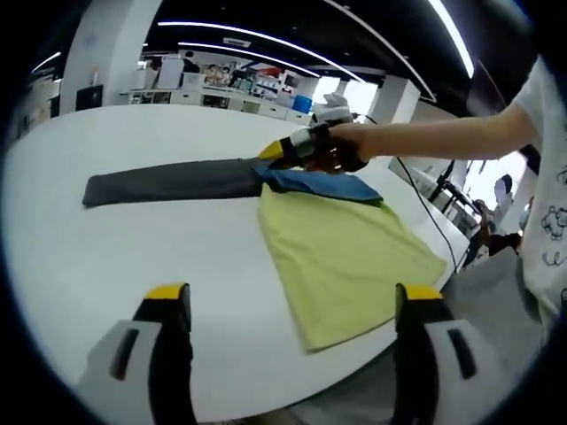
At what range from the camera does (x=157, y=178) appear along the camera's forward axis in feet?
0.81

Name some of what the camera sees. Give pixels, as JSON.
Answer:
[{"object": "wide white round-edged worktable", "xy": [133, 257]}]

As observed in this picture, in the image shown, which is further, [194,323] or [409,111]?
[409,111]

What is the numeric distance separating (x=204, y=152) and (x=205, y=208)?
0.20 m

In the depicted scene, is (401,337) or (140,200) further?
(140,200)

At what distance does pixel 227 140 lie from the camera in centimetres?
49.1

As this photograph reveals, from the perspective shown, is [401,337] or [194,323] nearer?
[401,337]

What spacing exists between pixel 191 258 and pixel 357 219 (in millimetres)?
293

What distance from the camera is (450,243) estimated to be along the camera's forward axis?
438 millimetres

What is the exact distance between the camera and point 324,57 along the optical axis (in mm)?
4264

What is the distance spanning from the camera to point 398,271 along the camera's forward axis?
0.25 meters

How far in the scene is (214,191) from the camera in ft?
0.89

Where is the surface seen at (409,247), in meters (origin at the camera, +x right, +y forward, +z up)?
(0.246, 0.326, -0.082)

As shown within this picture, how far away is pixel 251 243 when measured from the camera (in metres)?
0.22

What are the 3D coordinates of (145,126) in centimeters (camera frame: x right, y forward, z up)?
(-48.0, 43.0, 26.9)

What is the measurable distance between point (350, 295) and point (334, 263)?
4.9cm

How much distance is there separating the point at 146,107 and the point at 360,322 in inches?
44.99

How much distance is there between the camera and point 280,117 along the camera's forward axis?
7.803 feet
